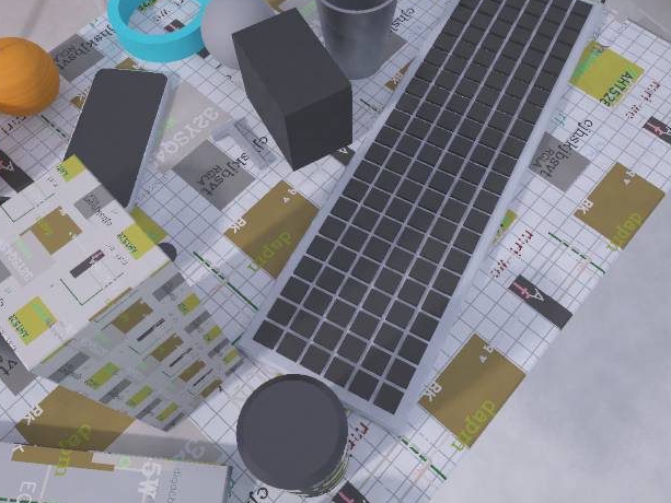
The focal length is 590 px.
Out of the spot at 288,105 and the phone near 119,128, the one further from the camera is the phone near 119,128.
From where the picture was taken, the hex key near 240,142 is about 49.4 cm away.
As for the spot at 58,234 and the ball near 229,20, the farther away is the ball near 229,20.
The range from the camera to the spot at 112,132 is 50.1 cm.
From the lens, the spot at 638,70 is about 52.4 cm away.
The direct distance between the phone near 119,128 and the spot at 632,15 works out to 166.9 cm.
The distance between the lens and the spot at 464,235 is 44.3 cm.
